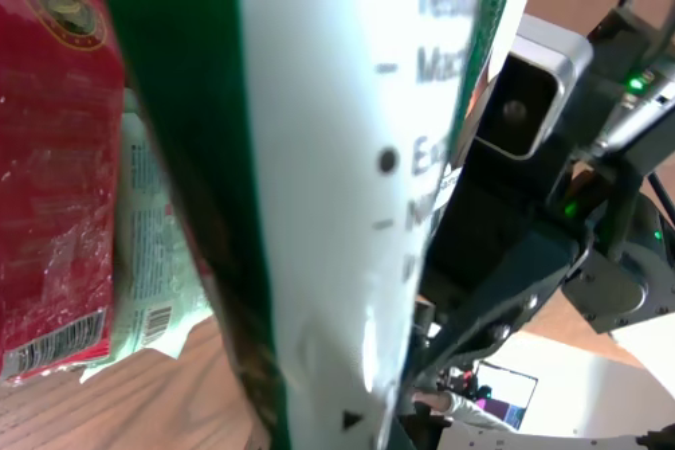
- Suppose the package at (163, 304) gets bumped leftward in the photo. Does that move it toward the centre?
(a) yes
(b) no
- (b)
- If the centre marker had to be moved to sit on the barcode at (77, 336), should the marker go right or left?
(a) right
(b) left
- (b)
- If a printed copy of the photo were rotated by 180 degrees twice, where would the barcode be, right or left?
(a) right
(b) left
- (b)
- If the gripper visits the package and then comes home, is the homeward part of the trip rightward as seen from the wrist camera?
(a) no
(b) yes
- (b)
